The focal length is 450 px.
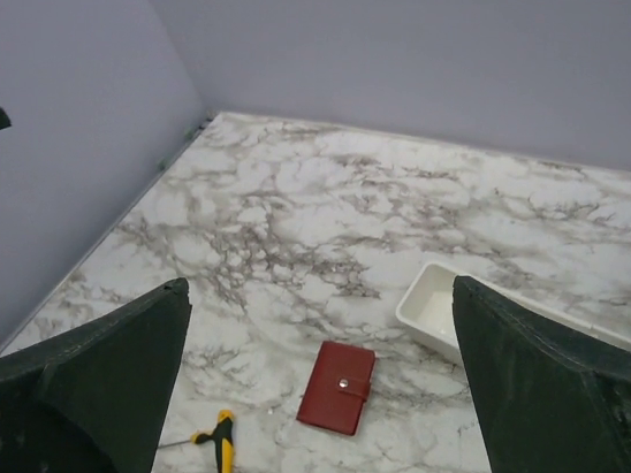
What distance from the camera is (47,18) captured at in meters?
0.753

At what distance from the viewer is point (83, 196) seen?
2.889ft

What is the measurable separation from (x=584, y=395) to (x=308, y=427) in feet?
1.758

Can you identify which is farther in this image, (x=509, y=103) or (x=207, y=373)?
(x=509, y=103)

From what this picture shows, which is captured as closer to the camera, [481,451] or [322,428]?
[481,451]

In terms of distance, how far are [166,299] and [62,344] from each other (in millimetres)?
39

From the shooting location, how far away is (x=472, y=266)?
2.084 ft

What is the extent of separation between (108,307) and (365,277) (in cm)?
43.2

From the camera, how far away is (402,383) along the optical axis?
56.0 cm

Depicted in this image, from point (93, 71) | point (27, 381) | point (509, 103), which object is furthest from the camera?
point (93, 71)

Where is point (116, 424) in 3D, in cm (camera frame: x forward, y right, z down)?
(10.3, -4.4, 4.2)

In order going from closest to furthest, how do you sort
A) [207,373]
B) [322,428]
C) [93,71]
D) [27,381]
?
[27,381] → [322,428] → [207,373] → [93,71]

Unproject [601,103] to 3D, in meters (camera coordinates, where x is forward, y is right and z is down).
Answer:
(0.613, 0.406, -0.189)

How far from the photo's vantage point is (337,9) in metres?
0.707

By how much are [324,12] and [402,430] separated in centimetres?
63.0

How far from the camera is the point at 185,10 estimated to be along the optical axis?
0.872m

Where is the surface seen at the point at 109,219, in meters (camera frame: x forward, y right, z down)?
(0.939, -0.420, -0.036)

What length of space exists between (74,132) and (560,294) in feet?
2.785

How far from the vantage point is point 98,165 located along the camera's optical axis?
2.924ft

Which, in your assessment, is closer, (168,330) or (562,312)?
(168,330)

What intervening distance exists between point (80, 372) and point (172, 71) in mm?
1013

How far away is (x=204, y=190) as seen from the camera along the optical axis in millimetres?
891

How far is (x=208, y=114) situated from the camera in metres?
1.085
